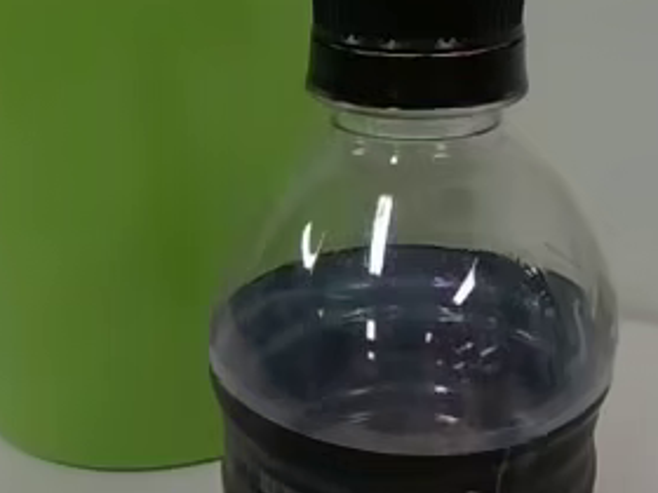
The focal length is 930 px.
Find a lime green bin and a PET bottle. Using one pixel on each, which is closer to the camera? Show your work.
Lime green bin: at (90, 52), depth ≈ 23.6 cm
PET bottle: at (412, 428), depth ≈ 13.1 cm
Comparison: 13.1 < 23.6
Closer: PET bottle
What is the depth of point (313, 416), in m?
0.134
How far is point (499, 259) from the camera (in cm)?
13.8
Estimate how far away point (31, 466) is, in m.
0.318
